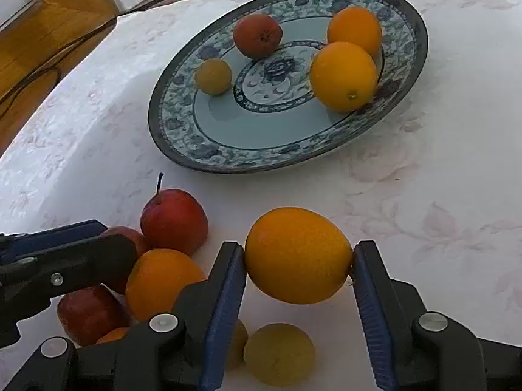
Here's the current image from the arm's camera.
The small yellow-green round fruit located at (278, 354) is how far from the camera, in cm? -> 11.3 centimeters
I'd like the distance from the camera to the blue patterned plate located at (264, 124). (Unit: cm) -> 20.5 centimeters
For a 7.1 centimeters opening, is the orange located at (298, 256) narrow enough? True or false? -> true
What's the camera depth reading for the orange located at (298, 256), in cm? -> 11.1 centimeters
